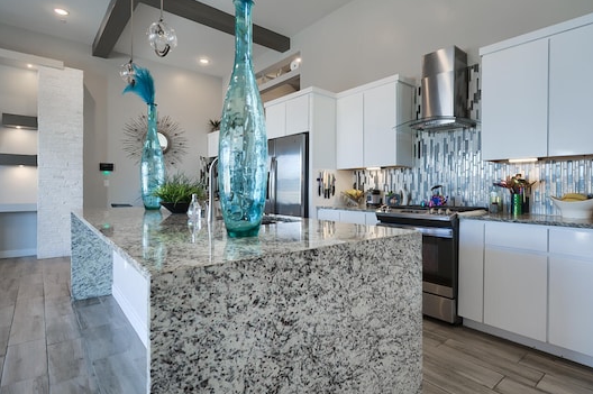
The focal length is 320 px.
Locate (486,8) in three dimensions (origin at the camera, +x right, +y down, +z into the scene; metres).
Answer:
(1.75, -1.73, 2.81)

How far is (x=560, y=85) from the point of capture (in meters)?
2.12

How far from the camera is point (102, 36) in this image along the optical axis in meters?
4.93

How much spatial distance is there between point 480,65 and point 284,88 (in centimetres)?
416

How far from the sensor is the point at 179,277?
0.74m

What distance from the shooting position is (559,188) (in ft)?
7.75

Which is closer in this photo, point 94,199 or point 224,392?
point 224,392

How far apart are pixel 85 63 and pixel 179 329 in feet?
20.9

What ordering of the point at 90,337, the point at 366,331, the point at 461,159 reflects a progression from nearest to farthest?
the point at 366,331 → the point at 90,337 → the point at 461,159

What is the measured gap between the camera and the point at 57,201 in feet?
16.6

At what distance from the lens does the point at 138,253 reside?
2.98ft

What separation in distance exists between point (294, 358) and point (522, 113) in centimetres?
246

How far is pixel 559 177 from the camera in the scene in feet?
7.75

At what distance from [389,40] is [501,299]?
2977 millimetres

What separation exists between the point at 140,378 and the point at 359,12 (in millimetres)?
4299

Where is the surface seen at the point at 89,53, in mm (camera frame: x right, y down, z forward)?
(-3428, -2404, 5661)

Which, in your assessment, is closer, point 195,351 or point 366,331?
point 195,351

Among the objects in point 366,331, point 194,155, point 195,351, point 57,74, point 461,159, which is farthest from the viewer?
point 194,155

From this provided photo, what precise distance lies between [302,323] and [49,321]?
8.49 ft

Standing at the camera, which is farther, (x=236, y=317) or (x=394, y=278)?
(x=394, y=278)

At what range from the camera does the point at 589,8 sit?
2.24 metres

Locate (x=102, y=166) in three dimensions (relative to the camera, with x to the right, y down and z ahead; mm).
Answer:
(-3226, -514, 5711)

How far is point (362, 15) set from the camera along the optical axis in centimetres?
399
